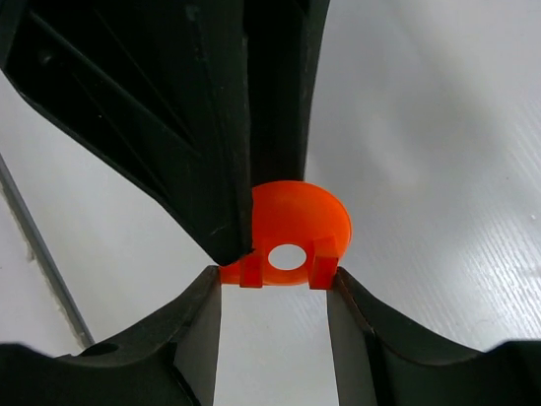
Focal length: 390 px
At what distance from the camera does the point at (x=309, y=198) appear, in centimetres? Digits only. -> 13.1
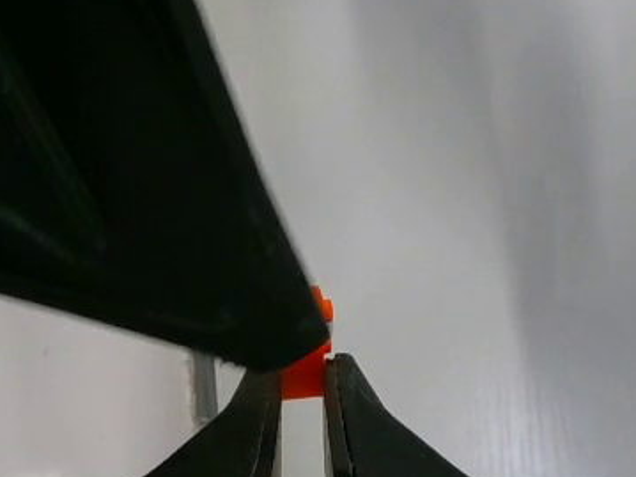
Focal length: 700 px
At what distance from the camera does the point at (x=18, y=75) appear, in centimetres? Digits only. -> 8.8
